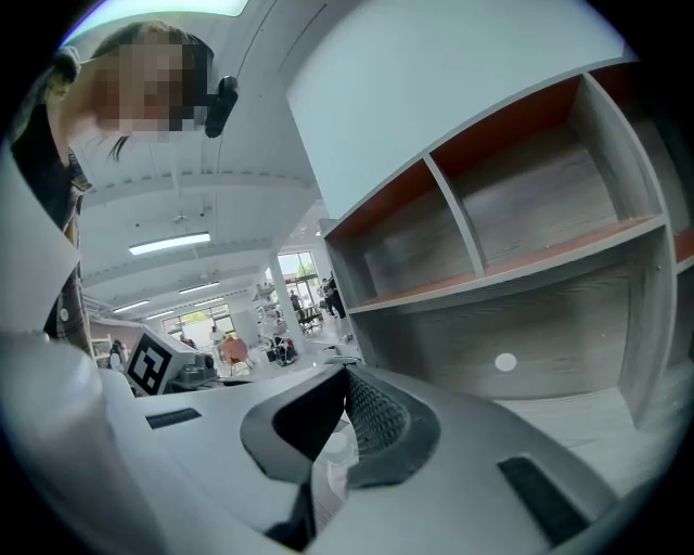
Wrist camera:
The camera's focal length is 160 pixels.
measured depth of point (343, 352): 258.8 cm
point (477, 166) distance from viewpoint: 23.3 cm
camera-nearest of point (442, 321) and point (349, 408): point (349, 408)
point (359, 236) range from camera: 50.1 cm
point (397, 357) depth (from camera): 49.5 cm
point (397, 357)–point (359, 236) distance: 40.7 cm
